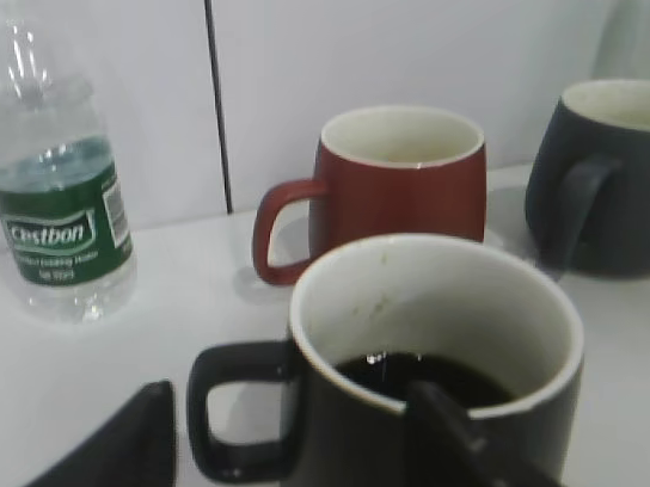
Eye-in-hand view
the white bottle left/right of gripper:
Left.
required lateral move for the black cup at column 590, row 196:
Right.
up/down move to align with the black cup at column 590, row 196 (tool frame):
Up by 0.5 centimetres.
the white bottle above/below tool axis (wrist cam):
Up by 3.8 centimetres.
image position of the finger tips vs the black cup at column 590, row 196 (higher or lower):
Lower.
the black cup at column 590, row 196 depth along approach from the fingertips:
16.7 centimetres.
